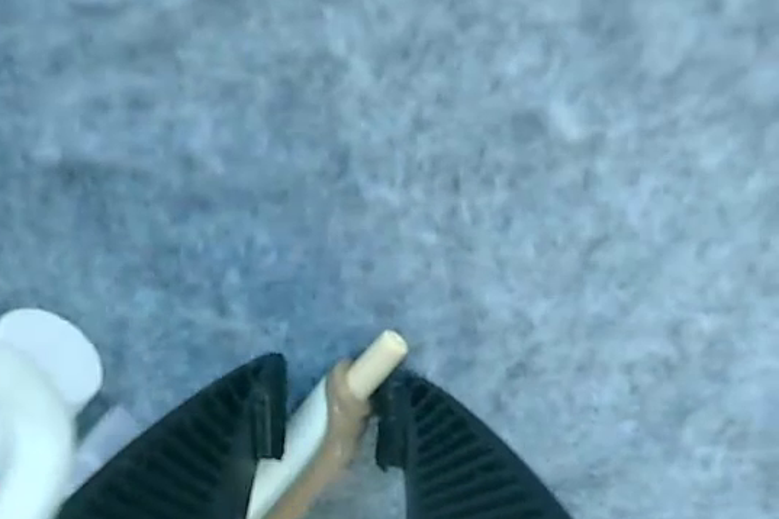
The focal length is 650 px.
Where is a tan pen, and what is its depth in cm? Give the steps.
Location: (353, 374)
Endpoints: (285, 434), (339, 472)
Apparent span = √((339 - 285)² + (472 - 434)²) = 66 px
Physical span ≈ 1.1 cm
Depth = focal length × physical span / apparent span = 650 × 1.1 / 66 = 10.8 cm
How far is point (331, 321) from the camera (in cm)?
11.6
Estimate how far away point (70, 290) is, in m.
0.117
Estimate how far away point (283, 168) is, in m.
0.107
